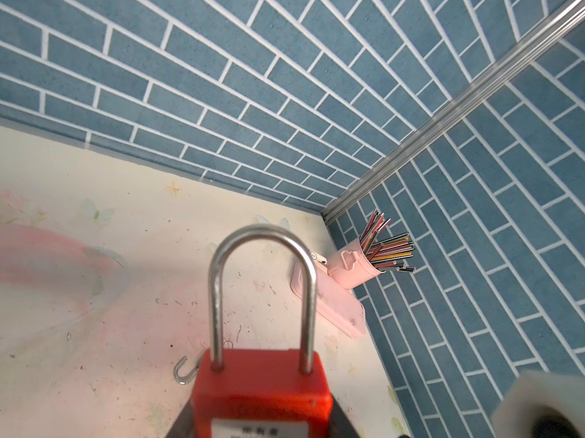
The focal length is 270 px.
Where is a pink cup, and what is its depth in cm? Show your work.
Pixel: (351, 269)
Edges: (339, 250), (362, 282)
Size in pixels = √((362 - 339)² + (282 - 250)²) = 39 px
Actual size ≈ 8.6 cm
Depth = focal length × actual size / size in pixels = 270 × 8.6 / 39 = 59.5 cm
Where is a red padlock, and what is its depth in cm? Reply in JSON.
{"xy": [261, 402], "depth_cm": 7.5}
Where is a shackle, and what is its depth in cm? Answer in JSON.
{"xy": [232, 241], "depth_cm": 8.1}
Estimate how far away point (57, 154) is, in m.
0.40
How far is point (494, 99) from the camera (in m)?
0.55
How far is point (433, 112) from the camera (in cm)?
60.7
